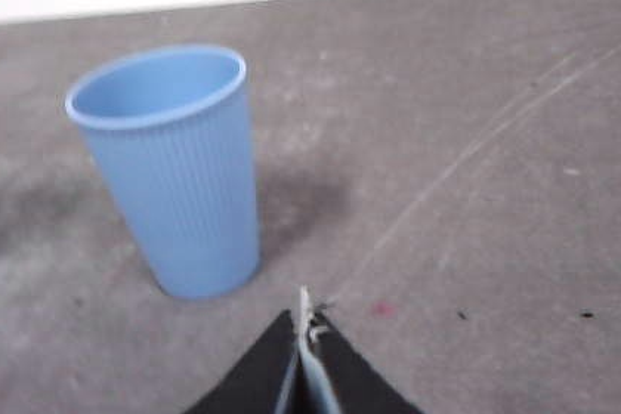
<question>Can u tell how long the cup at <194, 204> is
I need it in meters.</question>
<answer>0.124</answer>
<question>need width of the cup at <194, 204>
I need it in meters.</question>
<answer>0.068</answer>
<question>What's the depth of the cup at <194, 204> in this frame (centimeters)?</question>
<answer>30.0</answer>
